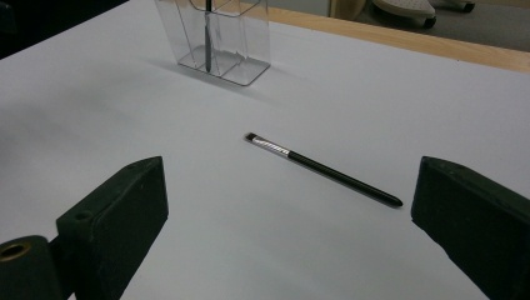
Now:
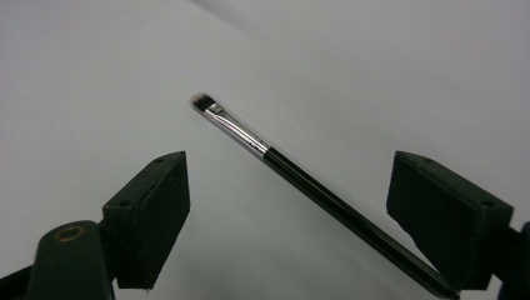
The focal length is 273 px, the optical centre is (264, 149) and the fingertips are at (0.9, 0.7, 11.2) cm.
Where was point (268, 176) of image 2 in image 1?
[292, 167]
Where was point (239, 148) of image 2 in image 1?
[271, 155]
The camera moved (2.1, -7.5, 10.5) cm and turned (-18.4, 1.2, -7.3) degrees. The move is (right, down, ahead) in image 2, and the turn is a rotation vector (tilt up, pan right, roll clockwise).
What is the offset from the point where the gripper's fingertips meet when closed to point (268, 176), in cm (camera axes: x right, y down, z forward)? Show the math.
Same point in image 1: (292, 167)
Lens distortion: small
With the camera's turn undone = (292, 167) rotated by (18.4, -1.2, 7.3) degrees = (290, 81)
Disparity in y = 81 − 176 = -95 px
Pixels from centre = 81 − 149 = -68 px
Depth = (focal length × move down − pixels from centre × move ahead) / disparity = (273 × (-7.5) − (-68) × 10.5) / (-95) = (-2047.5 − (-714)) / (-95) = -1333.5 / (-95) = 14.0 cm
Right of the camera = (x − centre x) × depth / focal length = (268 − 264) × 14.0 / 273 = 0.2 cm
Down from the camera = (y − centre y) × depth / focal length = (176 − 149) × 14.0 / 273 = 1.4 cm
Offset = (right, down, depth) − fingertips = (0.2, 1.4, 14.0) − (0.9, 0.7, 11.2) = (-0.7, 0.7, 2.8) cm
Would the fingertips close on that exact spot? no
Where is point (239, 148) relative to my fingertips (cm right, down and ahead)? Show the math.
Same point in image 1: (271, 155)
Lens distortion: small
With the camera's turn undone = (271, 155) rotated by (18.4, -1.2, 7.3) degrees = (270, 66)
Disparity in y = 66 − 148 = -82 px
Pixels from centre = 66 − 149 = -83 px
Depth = (focal length × move down − pixels from centre × move ahead) / disparity = (273 × (-7.5) − (-83) × 10.5) / (-82) = (-2047.5 − (-871.5)) / (-82) = -1176 / (-82) = 14.3 cm
Right of the camera = (x − centre x) × depth / focal length = (239 − 264) × 14.3 / 273 = -1.3 cm
Down from the camera = (y − centre y) × depth / focal length = (148 − 149) × 14.3 / 273 = -0.1 cm
Offset = (right, down, depth) − fingertips = (-1.3, -0.1, 14.3) − (0.9, 0.7, 11.2) = (-2.2, -0.8, 3.1) cm
Would the fingertips close on that exact spot? no
